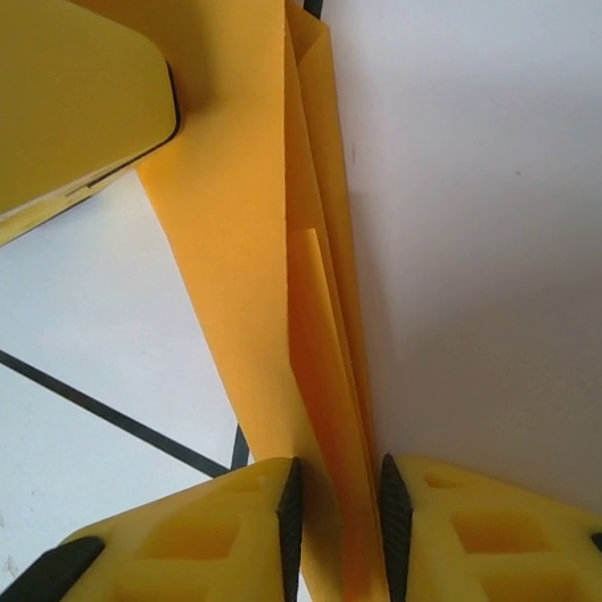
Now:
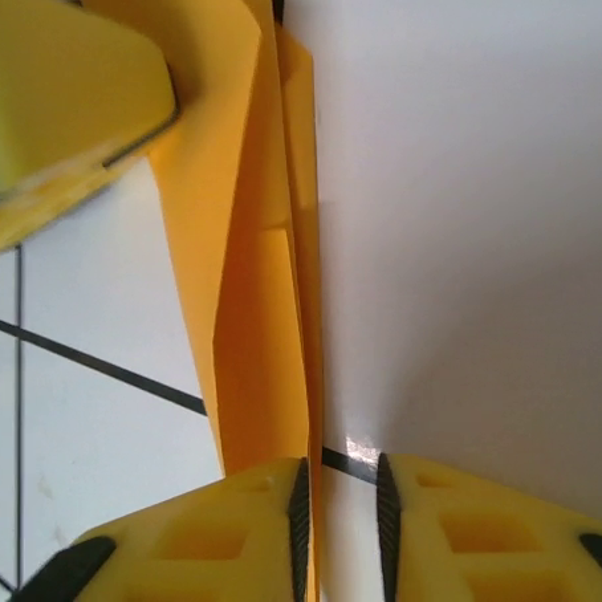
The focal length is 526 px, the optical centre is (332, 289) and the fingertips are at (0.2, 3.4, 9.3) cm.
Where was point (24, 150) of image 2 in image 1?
out of view
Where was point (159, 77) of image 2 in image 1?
[161, 88]
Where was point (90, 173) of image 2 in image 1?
[71, 193]
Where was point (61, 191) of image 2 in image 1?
[33, 214]
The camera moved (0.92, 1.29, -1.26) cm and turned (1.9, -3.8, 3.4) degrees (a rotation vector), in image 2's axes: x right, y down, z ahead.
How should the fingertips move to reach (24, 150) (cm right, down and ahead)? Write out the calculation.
Same point in image 1: out of view, so can't triangulate
Depth ≈ 8.0 cm
Right of the camera = (x - centre x) × depth / focal length = (24 - 332) × 8.0 / 526 = -4.7 cm
Down from the camera = (y - centre y) × depth / focal length = (150 - 289) × 8.0 / 526 = -2.1 cm
Offset = (right, down, depth) - fingertips = (-4.7, -2.1, 8.0) - (0.2, 3.4, 9.3) = (-4.9, -5.5, -1.3) cm
If I closed now, would that point be between the fingertips? no
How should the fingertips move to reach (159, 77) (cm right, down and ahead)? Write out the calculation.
Same point in image 1: (161, 88)
Lens distortion: small
With the camera's turn undone = (161, 88) rotated by (-1.9, 3.8, -3.4) degrees = (190, 121)
Shift in y = 121 - 77 = 44 px
Pixels from centre = 121 - 289 = -168 px
Depth = (focal length × move down - pixels from centre × move ahead) / shift = (526 × 1.29 - (-168) × (-1.26)) / 44 = (678.54 - 211.68) / 44 = 466.86 / 44 = 10.6 cm
Right of the camera = (x - centre x) × depth / focal length = (159 - 332) × 10.6 / 526 = -3.5 cm
Down from the camera = (y - centre y) × depth / focal length = (77 - 289) × 10.6 / 526 = -4.3 cm
Offset = (right, down, depth) - fingertips = (-3.5, -4.3, 10.6) - (0.2, 3.4, 9.3) = (-3.7, -7.7, 1.3) cm
If I closed now, would that point be between the fingertips? no
